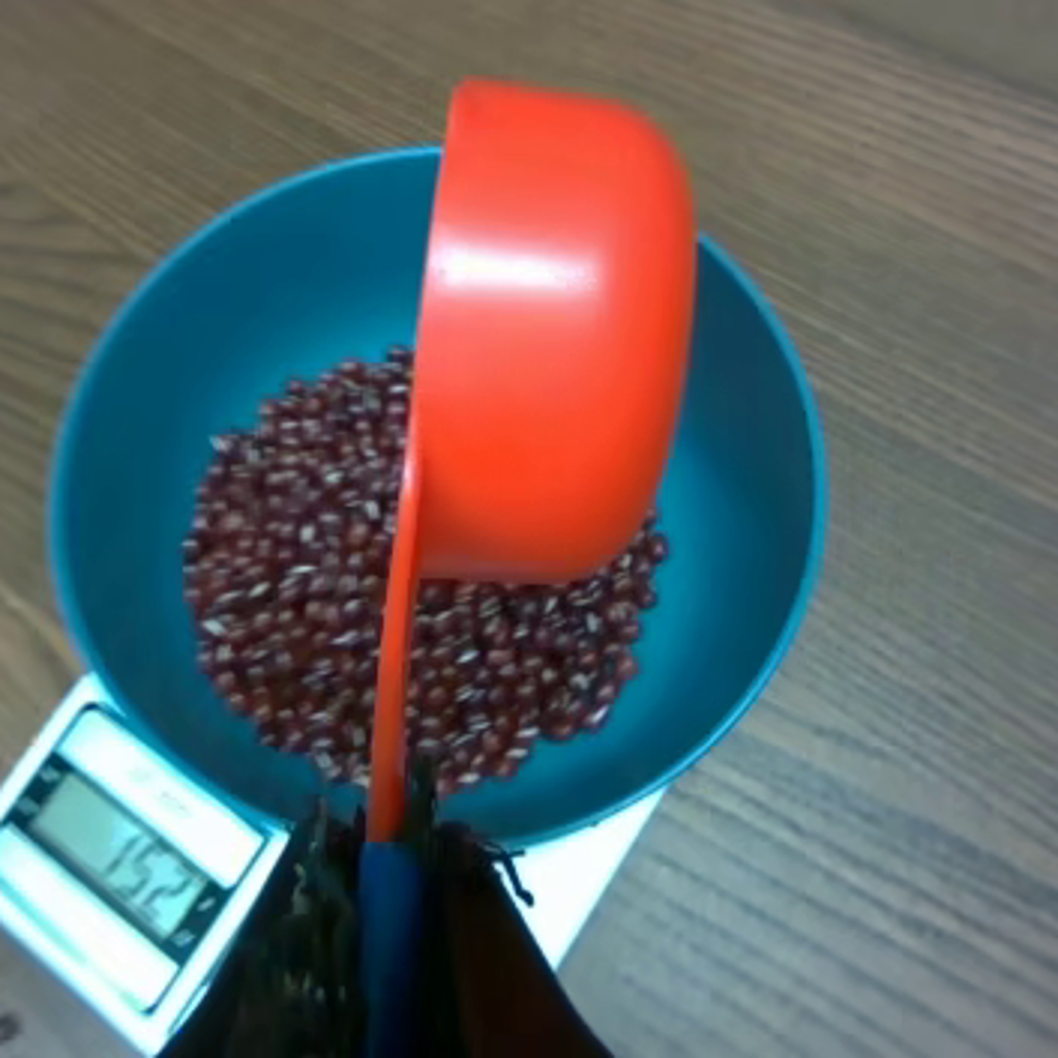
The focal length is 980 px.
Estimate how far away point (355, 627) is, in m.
0.243
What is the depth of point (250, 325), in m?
0.263
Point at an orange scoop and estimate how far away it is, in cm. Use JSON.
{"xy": [558, 283], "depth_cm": 9.9}
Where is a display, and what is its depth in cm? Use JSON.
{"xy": [133, 867], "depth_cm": 26.4}
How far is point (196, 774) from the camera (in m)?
0.189
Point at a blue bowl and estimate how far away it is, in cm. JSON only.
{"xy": [280, 295], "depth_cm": 26.2}
